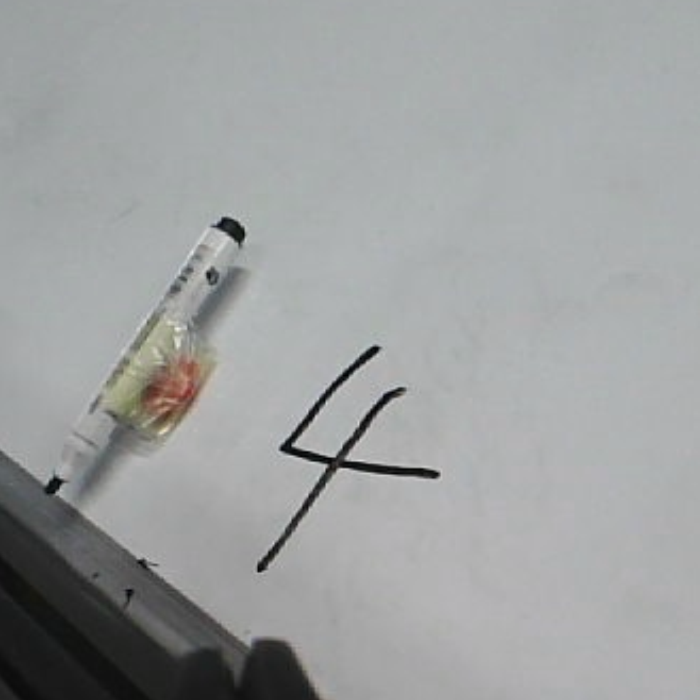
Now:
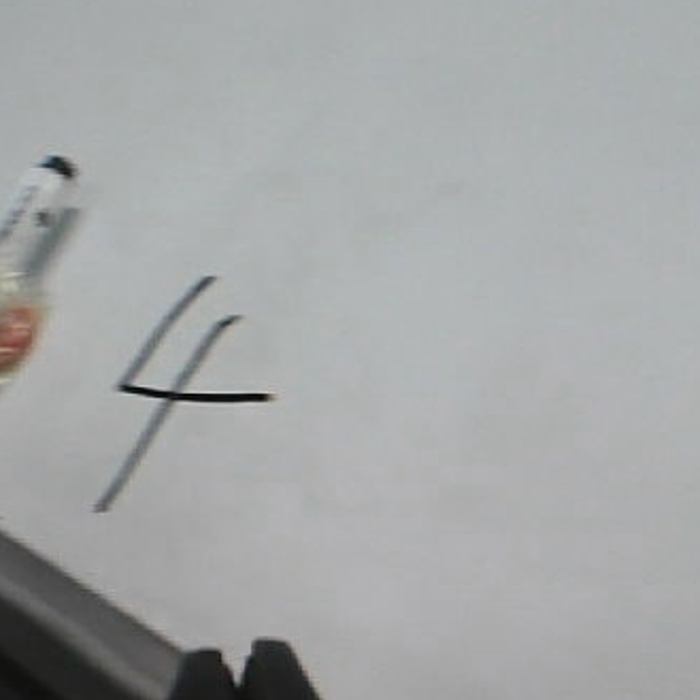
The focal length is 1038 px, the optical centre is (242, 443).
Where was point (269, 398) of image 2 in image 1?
[432, 474]
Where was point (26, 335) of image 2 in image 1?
[191, 388]
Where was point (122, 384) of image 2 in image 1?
[286, 445]
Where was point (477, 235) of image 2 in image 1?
[662, 325]
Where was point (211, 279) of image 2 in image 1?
[378, 350]
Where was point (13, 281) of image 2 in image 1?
[182, 336]
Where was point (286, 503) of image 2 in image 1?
[449, 581]
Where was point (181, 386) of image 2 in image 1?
[346, 453]
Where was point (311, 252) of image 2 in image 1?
[484, 328]
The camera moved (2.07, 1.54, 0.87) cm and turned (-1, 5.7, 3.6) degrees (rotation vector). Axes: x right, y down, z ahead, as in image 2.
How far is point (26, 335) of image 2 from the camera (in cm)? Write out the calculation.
Match in image 1: (191, 388)
Lens distortion: small
Without the rotation = (191, 388) rotated by (1, -5.7, -3.6) degrees = (83, 376)
Parallax in x = 83 − 26 = 57 px
Pixels from centre = 83 − 242 = -159 px
Depth = (focal length × move right − pixels from centre × move ahead) ÷ parallax = (1038 × 2.07 − (-159) × 0.87) ÷ 57 = (2148.66 − (-138.33)) ÷ 57 = 2286.99 ÷ 57 = 40.1 cm
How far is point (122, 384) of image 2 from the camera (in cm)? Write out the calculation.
Match in image 1: (286, 445)
Lens distortion: small
Without the rotation = (286, 445) rotated by (1, -5.7, -3.6) degrees = (182, 427)
Parallax in x = 182 − 122 = 60 px
Pixels from centre = 182 − 242 = -60 px
Depth = (focal length × move right − pixels from centre × move ahead) ÷ parallax = (1038 × 2.07 − (-60) × 0.87) ÷ 60 = (2148.66 − (-52.2)) ÷ 60 = 2200.86 ÷ 60 = 36.7 cm
